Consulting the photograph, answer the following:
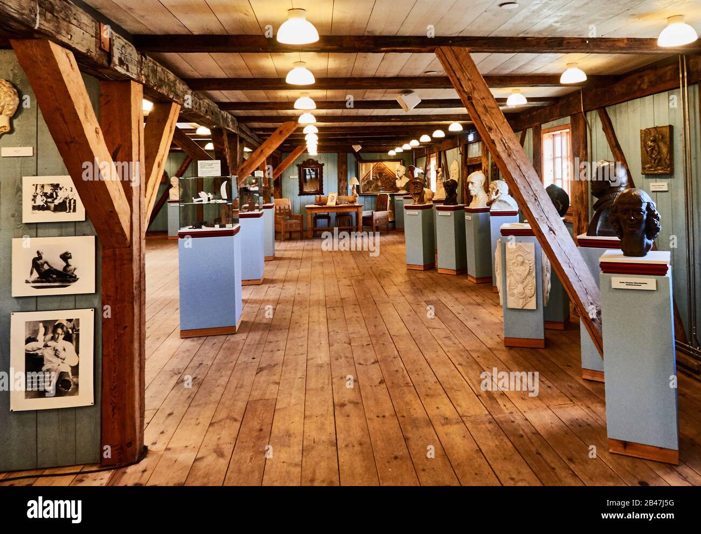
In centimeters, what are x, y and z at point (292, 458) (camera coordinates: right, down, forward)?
(-34, 111, 283)

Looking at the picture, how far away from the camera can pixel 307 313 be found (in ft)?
20.5

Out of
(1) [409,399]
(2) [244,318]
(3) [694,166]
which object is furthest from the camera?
(2) [244,318]

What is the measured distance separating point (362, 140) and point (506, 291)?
10.5 metres

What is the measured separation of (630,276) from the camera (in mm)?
2785

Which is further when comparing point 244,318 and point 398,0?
point 244,318

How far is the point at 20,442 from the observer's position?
2840mm

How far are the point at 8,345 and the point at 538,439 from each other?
3.17 metres

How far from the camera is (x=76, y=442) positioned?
2.90 metres

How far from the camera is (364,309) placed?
6.36 m

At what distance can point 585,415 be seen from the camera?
129 inches

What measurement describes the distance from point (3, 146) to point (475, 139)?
9.95 metres

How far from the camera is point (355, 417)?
336 cm

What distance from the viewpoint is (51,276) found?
2836 millimetres

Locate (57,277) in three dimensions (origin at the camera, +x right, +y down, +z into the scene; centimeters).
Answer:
(-171, 6, 284)

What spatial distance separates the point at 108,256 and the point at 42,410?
977 mm

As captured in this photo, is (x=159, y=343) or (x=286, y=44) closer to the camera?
(x=286, y=44)

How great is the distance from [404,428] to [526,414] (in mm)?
870

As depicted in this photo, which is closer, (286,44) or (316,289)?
(286,44)

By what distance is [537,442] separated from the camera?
2943mm

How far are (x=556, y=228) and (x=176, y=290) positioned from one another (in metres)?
6.13

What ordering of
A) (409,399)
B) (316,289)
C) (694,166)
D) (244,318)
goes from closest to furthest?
(409,399) < (694,166) < (244,318) < (316,289)

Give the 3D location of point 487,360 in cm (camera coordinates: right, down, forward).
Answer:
(123, 84, 437)
